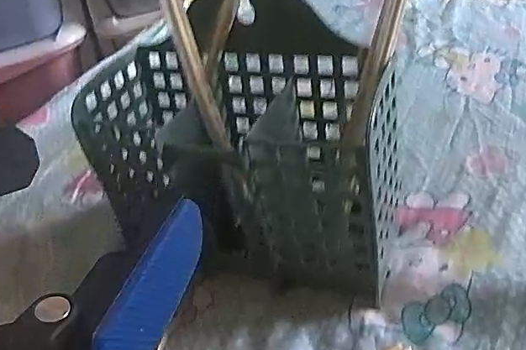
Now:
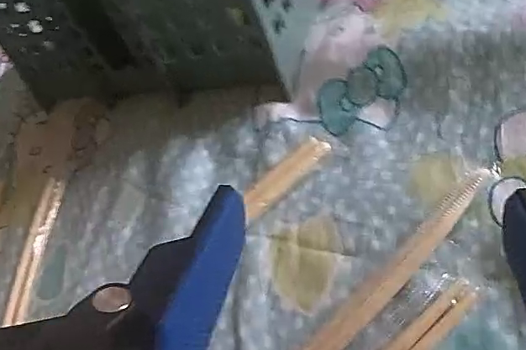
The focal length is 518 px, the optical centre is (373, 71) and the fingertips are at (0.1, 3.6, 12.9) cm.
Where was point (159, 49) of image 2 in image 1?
[275, 251]
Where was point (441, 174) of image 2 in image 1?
out of view
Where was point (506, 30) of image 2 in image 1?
out of view
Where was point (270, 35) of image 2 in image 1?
[378, 264]
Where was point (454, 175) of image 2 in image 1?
out of view
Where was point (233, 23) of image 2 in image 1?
[350, 250]
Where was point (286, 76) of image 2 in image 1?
[378, 293]
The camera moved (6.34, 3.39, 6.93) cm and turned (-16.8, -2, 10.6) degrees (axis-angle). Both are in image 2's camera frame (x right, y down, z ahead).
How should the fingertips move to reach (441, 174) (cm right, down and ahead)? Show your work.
Same point in image 1: out of view, so can't triangulate
Depth: about 17.3 cm
Right of the camera = (x - centre x) * depth / focal length = (441 - 373) * 17.3 / 518 = 2.3 cm
Down from the camera = (y - centre y) * depth / focal length = (174 - 71) * 17.3 / 518 = 3.4 cm
Offset = (right, down, depth) - fingertips = (2.3, 3.4, 17.3) - (0.1, 3.6, 12.9) = (2.2, -0.2, 4.4) cm
Between the fingers? no
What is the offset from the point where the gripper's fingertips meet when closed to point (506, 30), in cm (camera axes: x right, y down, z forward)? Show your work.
Same point in image 1: out of view, so can't triangulate
Depth: about 19.7 cm
Right of the camera = (x - centre x) * depth / focal length = (506 - 373) * 19.7 / 518 = 5.1 cm
Down from the camera = (y - centre y) * depth / focal length = (30 - 71) * 19.7 / 518 = -1.6 cm
Offset = (right, down, depth) - fingertips = (5.1, -1.6, 19.7) - (0.1, 3.6, 12.9) = (5.0, -5.2, 6.8) cm
Between the fingers? no
